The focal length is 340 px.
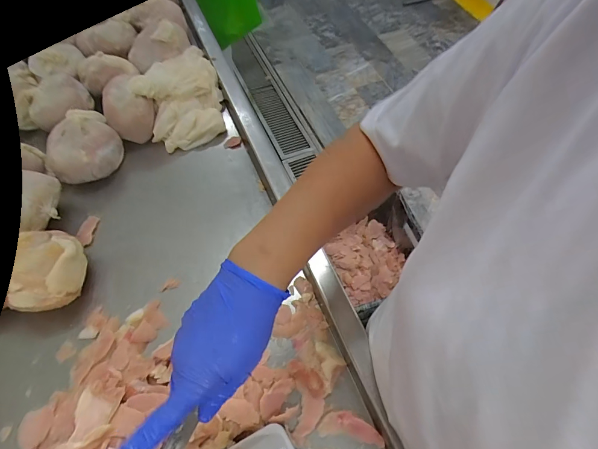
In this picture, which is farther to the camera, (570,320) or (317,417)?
(317,417)

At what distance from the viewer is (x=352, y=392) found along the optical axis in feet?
1.623

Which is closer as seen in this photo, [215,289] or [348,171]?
[215,289]

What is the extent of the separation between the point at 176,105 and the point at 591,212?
2.461ft

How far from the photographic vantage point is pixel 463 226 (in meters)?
0.223

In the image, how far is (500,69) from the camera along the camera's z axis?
0.209 m

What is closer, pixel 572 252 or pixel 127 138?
pixel 572 252

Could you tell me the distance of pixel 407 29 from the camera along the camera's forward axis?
2.162m

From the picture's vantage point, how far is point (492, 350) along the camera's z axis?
20.4cm

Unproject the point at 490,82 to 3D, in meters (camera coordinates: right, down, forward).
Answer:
(0.123, -0.091, 0.219)

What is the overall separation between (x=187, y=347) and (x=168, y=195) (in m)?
0.492

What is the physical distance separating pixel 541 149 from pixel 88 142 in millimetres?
735

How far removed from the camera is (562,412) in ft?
0.538

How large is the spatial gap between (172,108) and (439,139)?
2.065ft

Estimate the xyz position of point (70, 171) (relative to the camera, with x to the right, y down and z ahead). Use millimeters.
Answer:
(-440, -103, 656)

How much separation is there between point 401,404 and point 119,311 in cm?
46.9

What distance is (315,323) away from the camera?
53.8cm

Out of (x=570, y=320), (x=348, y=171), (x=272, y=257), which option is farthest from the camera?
(x=348, y=171)

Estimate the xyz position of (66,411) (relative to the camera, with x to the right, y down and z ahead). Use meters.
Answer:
(-0.331, 0.266, 0.485)

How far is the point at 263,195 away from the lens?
0.655m

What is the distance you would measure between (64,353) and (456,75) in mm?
644

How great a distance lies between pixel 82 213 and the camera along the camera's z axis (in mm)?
678

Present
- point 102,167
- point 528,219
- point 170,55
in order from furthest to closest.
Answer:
point 170,55
point 102,167
point 528,219
